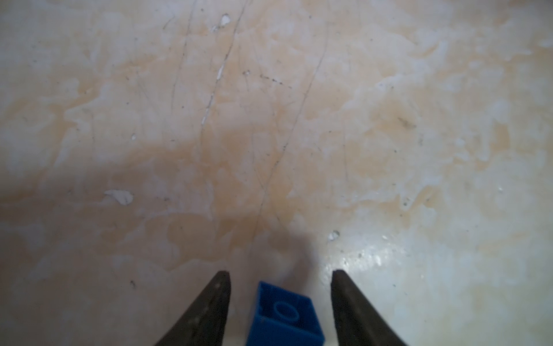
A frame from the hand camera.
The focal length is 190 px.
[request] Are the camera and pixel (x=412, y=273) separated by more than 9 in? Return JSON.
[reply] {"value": false}
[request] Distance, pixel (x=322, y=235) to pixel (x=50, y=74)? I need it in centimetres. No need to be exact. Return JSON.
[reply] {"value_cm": 19}
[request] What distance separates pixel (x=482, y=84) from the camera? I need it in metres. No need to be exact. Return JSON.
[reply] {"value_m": 0.13}
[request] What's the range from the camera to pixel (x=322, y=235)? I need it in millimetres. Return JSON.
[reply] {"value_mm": 117}
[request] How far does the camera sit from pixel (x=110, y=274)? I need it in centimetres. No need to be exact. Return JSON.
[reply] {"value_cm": 11}
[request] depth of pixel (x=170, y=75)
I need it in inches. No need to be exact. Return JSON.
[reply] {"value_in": 5}
